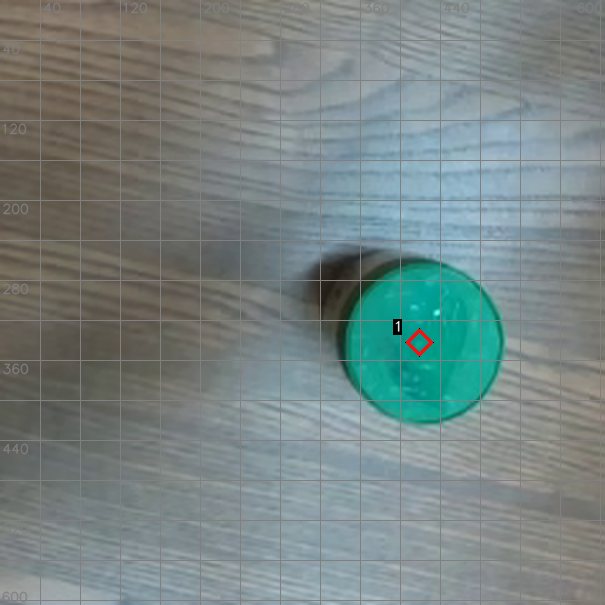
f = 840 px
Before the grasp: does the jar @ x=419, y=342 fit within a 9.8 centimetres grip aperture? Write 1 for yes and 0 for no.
1

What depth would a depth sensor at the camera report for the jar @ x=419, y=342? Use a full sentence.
The jar @ x=419, y=342 sits 33.4 centimetres from the camera.

